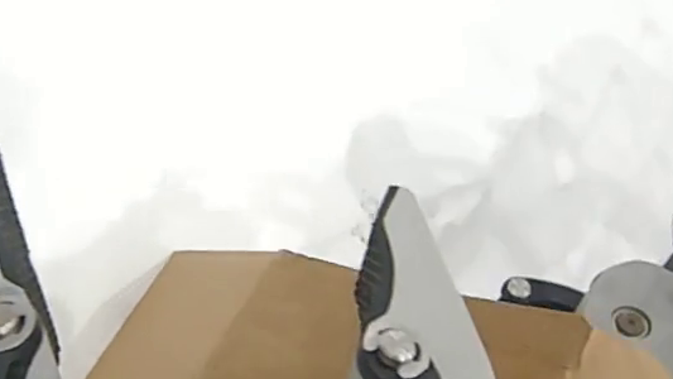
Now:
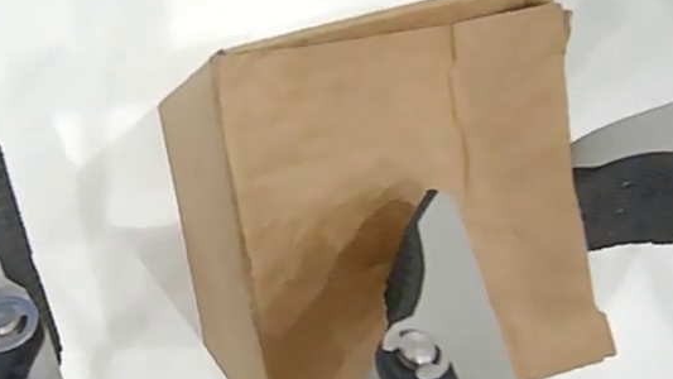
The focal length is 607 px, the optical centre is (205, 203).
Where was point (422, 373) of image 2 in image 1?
on the gripper
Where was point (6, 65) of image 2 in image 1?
hidden
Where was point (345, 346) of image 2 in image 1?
out of view
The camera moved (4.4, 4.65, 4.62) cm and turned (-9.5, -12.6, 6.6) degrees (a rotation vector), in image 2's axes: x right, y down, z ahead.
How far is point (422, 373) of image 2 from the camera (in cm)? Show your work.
Match in image 1: it moves with the camera, so can't triangulate
Depth ≈ 8.3 cm
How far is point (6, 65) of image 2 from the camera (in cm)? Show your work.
Match in image 1: hidden, so can't triangulate
Depth ≈ 17.8 cm
